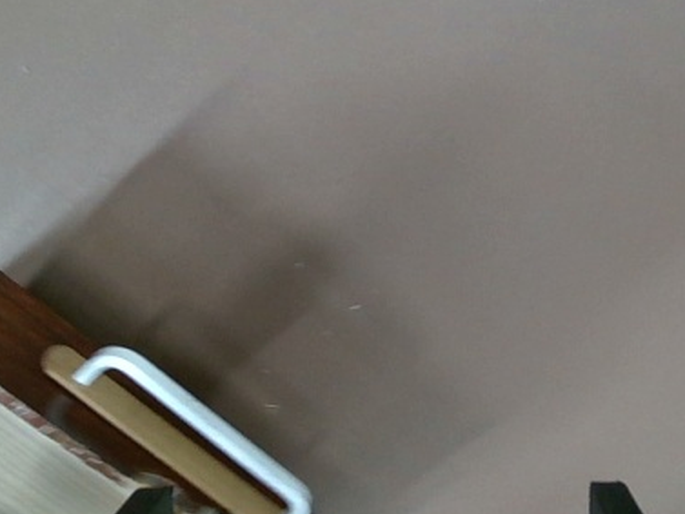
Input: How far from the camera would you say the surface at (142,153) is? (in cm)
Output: 52.7 cm.
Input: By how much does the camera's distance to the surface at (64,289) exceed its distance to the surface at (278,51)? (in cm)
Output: 9.3 cm.
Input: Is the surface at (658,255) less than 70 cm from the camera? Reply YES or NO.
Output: YES.
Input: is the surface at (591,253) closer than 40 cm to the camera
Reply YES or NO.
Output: NO.
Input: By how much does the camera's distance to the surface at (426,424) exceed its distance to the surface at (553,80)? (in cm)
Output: 12.9 cm.
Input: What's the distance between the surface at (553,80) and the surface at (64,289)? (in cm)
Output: 40.5 cm.
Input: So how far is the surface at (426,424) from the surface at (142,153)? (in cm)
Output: 31.5 cm.
